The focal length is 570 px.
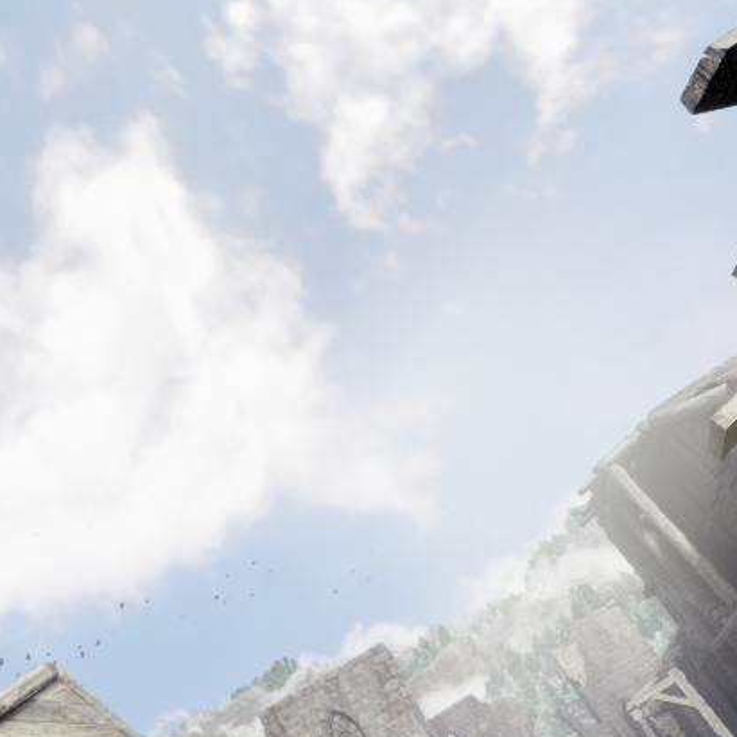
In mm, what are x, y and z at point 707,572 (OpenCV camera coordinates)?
(9388, 5794, 16053)

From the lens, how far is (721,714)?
21.3 metres

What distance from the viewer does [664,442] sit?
1943 cm

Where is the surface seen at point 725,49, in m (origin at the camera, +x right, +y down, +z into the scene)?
(1.50, -1.33, 2.64)

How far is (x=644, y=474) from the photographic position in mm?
22373

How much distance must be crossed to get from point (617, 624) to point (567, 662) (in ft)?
23.2

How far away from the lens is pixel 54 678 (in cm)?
951

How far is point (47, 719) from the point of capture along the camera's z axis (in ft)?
29.2

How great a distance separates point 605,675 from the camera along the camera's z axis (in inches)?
1618

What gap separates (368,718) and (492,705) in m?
25.0

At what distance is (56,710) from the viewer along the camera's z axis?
9.14 metres

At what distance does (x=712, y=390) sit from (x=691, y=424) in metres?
2.07

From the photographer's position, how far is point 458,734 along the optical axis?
135ft

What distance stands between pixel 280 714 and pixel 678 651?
16.0 meters

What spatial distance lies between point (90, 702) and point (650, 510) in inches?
624

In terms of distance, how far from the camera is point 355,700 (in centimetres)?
2246

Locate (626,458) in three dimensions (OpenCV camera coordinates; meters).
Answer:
(8.75, 3.19, 19.89)
